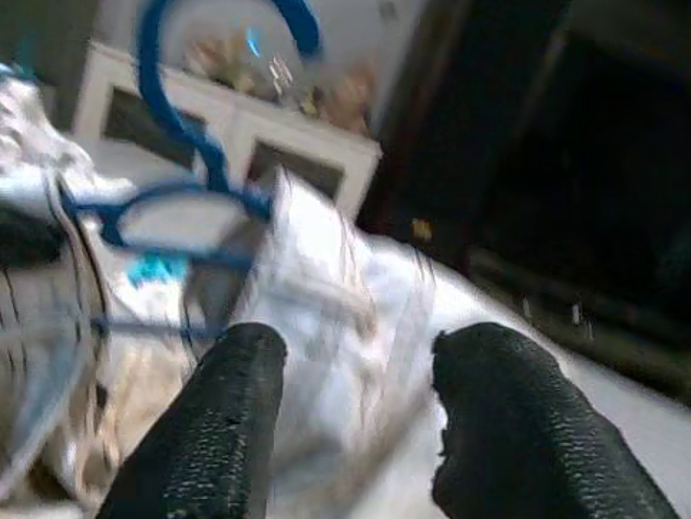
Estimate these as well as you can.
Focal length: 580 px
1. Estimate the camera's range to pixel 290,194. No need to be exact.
Measured from the camera, pixel 290,194 is 20 centimeters away.
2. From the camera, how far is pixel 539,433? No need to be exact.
The z-distance from the camera to pixel 539,433 is 7 centimeters.
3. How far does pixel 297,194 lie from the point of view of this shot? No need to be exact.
Pixel 297,194 appears at a camera distance of 20 centimeters.
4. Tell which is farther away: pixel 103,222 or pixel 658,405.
Measured from the camera, the farther of pixel 103,222 and pixel 658,405 is pixel 658,405.
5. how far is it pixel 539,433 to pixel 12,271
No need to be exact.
Measured in 3D, the distance from pixel 539,433 to pixel 12,271 is 19 centimeters.
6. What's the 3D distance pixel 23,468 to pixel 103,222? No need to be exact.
The 3D distance between pixel 23,468 and pixel 103,222 comes to 9 centimeters.
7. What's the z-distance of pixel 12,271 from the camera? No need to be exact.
The depth of pixel 12,271 is 20 centimeters.
